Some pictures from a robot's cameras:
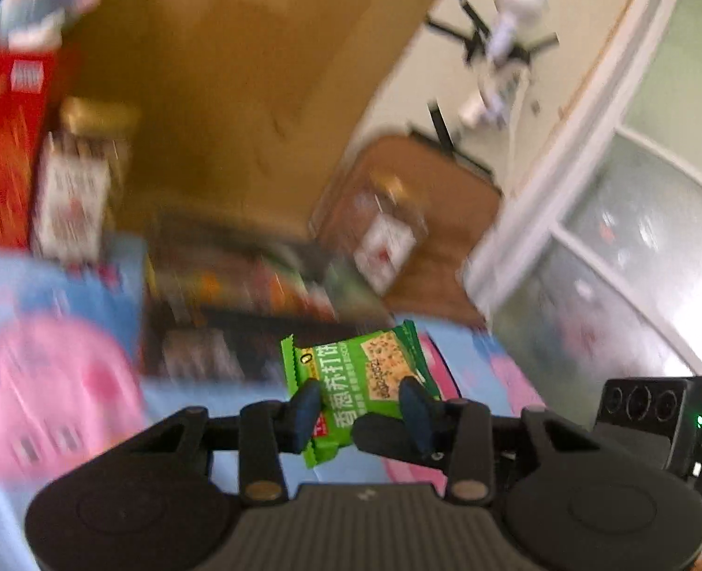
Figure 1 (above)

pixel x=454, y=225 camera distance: 63.5 cm
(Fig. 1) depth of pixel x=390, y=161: 49.9 cm
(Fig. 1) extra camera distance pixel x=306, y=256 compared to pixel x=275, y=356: 8.9 cm
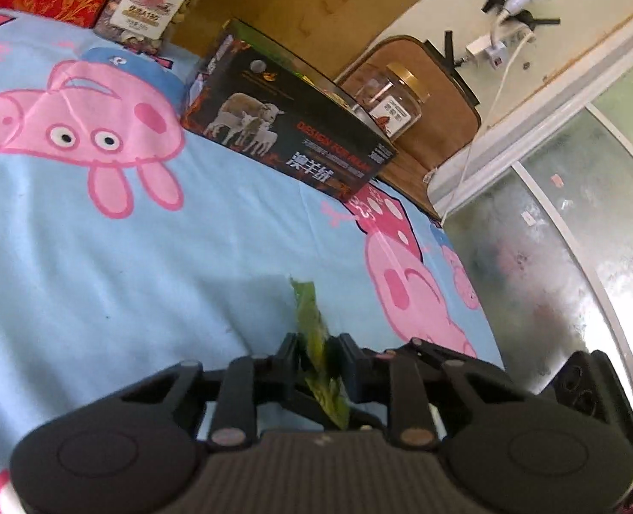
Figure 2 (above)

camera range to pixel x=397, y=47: 45.1 cm
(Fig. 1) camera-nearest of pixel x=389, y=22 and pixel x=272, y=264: pixel x=272, y=264
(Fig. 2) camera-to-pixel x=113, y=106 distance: 17.5 cm
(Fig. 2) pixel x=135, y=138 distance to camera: 17.5 cm
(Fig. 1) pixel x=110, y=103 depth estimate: 29.4 cm
